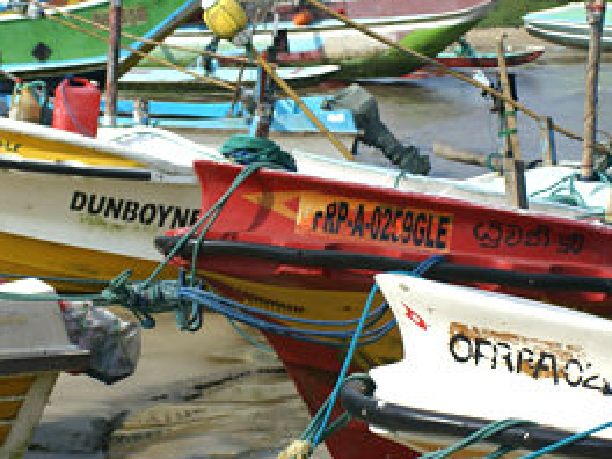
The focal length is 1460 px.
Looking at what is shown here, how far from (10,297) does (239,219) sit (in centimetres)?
154

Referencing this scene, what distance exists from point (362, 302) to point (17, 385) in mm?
1720

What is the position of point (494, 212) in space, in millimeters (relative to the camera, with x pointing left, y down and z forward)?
(-839, -77, 6479)

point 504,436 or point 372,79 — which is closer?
point 504,436

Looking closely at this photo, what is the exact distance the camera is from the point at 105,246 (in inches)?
373

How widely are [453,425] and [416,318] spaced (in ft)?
1.42

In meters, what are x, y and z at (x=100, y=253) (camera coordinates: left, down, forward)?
(1.34, 0.16, 9.51)

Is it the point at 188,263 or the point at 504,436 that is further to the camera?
the point at 188,263

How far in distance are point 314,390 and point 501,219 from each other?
118 cm

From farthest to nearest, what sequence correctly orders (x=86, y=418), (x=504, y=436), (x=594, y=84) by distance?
(x=594, y=84) → (x=86, y=418) → (x=504, y=436)

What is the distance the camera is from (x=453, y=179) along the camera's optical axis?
10208 mm

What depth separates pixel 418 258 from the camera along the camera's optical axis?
253 inches

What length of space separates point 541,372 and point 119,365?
2250 millimetres

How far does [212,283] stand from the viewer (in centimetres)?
674

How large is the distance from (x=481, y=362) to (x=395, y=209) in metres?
2.50

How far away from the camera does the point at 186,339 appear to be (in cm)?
932

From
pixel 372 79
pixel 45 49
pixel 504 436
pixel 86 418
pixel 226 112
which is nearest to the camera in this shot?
pixel 504 436

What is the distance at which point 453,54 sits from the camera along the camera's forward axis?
2675cm

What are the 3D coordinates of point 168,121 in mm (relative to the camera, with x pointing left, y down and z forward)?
(1297, -1013, 13743)

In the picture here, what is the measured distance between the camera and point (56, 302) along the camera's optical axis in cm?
561

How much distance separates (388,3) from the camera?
26571 millimetres

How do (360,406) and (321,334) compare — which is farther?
(321,334)

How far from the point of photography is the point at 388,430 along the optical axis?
160 inches
